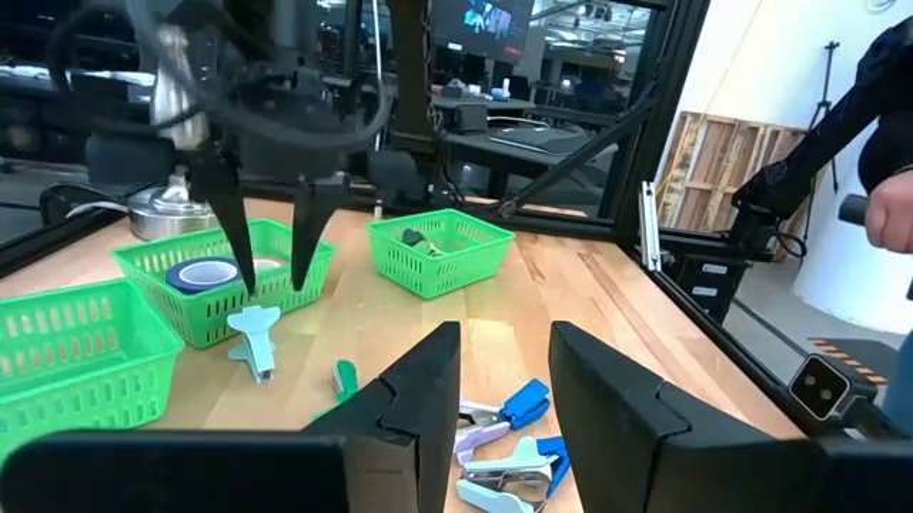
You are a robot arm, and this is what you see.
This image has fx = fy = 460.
Should the camera pan left to bring the green tray at pixel (197, 312) to the centre of the shot?
yes
Which of the gripper's sides, right or left, faces away from the blue tape roll from the wrist camera's view?
right
If horizontal pixel positions are counted from the image's left edge, is the blue tape roll's value smaller or larger than the gripper's?
smaller
